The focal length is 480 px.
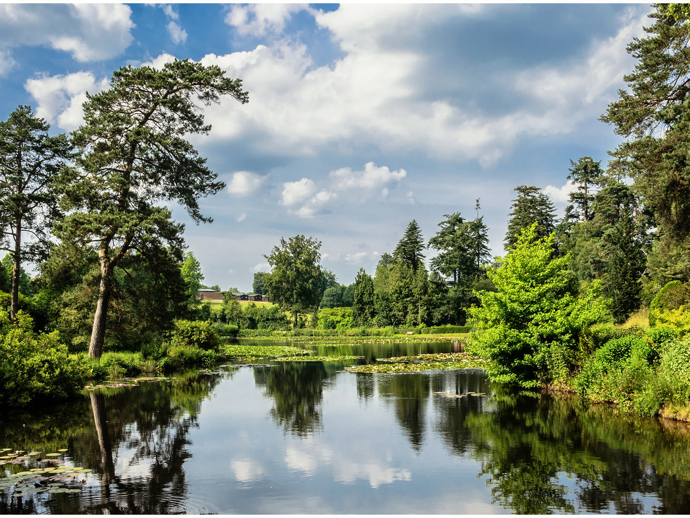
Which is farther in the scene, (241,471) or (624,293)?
(624,293)

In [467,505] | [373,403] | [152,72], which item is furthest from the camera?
[152,72]

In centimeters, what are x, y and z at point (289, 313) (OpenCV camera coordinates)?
(-906, 884, 7783)

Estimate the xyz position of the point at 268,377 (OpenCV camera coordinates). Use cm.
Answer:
(-396, 616, 2484)

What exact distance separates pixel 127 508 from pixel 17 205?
2625 centimetres

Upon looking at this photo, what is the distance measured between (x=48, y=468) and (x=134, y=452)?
1760mm

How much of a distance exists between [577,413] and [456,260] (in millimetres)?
57055

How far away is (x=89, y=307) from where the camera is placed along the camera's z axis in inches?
1025

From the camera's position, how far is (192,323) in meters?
33.6

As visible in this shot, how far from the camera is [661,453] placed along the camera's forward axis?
10.1 metres

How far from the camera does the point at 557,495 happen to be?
319 inches

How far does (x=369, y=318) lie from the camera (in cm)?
7350

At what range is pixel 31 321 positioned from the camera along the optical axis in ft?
57.6

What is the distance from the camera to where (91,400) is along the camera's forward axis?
1796cm

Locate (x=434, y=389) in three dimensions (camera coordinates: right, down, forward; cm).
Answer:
(374, 542, 1969)

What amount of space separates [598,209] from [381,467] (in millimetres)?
49230

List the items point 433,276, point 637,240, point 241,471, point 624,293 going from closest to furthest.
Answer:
1. point 241,471
2. point 624,293
3. point 637,240
4. point 433,276

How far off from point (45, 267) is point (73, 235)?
9.76ft

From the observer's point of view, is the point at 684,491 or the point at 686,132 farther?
the point at 686,132

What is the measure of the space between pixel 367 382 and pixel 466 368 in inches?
308

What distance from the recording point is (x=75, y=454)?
1074 cm

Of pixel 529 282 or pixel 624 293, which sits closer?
pixel 529 282

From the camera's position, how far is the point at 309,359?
1391 inches
